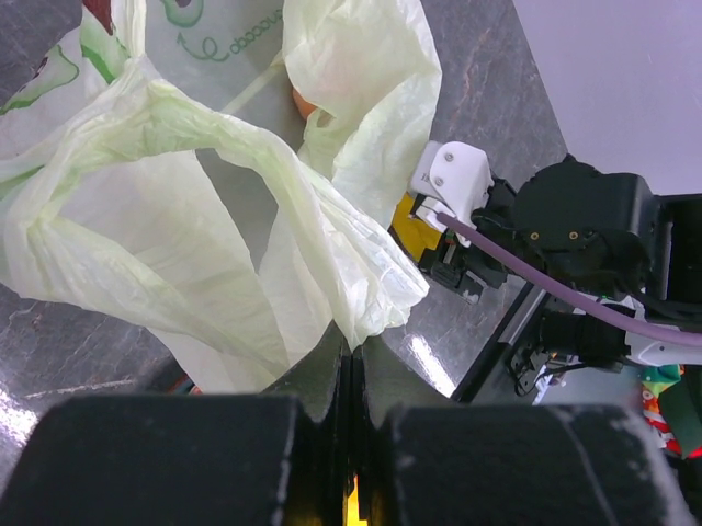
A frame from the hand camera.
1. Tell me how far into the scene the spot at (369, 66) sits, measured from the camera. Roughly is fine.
approx. 30 cm
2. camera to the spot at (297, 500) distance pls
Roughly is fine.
approx. 4 cm
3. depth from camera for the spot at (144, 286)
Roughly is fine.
approx. 15 cm
